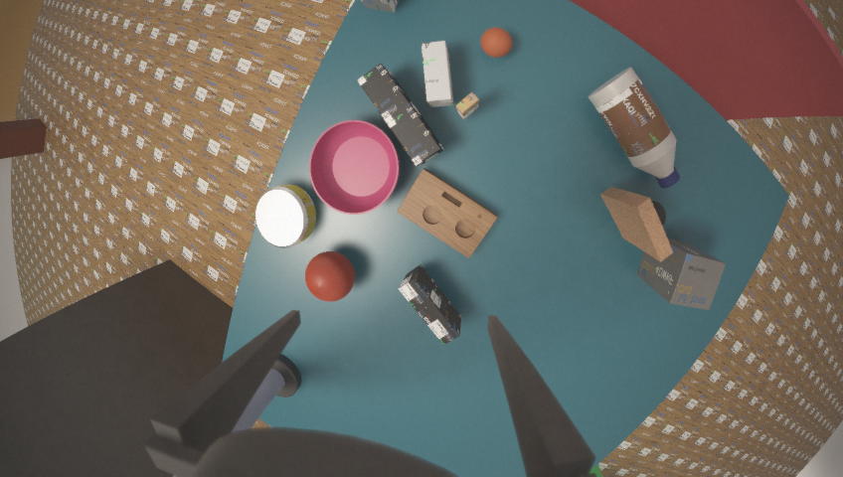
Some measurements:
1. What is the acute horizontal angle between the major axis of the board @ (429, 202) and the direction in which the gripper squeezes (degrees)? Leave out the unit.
32
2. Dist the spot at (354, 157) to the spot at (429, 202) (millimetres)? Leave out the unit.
113
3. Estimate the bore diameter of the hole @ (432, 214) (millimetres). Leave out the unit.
24
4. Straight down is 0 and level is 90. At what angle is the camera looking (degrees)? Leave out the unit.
16
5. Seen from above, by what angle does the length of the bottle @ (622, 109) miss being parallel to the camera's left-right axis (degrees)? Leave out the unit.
51
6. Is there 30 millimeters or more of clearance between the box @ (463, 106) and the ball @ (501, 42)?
Yes.
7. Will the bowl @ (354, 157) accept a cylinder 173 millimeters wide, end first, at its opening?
No.
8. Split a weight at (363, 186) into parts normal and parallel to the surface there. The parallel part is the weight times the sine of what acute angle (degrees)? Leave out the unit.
0
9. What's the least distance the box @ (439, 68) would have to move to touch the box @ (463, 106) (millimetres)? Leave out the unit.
11
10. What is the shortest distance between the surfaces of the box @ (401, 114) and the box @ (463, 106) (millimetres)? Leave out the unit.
39
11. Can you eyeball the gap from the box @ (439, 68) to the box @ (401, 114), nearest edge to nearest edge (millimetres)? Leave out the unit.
17
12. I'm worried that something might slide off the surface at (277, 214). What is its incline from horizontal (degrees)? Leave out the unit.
0
